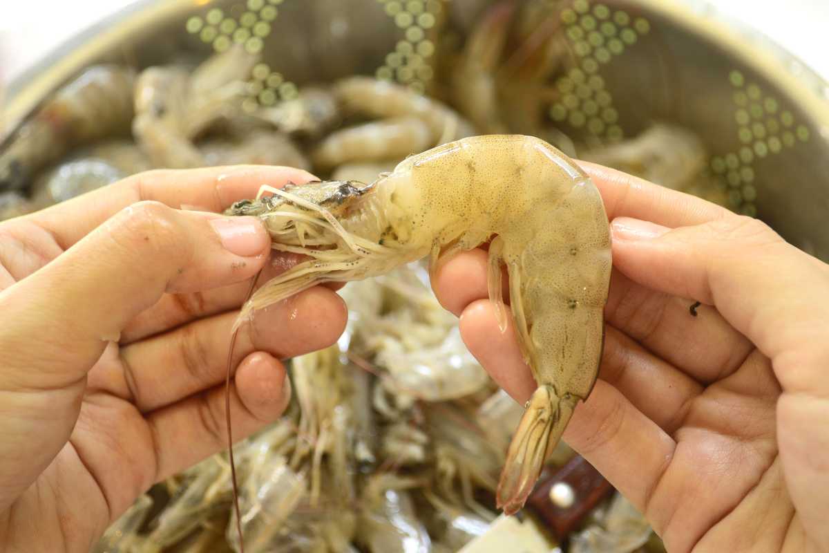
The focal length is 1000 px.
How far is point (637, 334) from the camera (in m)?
0.276
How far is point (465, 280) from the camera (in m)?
0.258
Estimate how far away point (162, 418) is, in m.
0.291
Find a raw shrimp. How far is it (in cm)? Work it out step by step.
Location: (456, 221)
Edge pixels: (264, 188), (602, 331)
Span in pixels = √((602 - 264)² + (331 - 188)²) = 367 px
Real span ≈ 9.2 cm
Depth = focal length × real span / span in pixels = 1000 × 9.2 / 367 = 25.1 cm
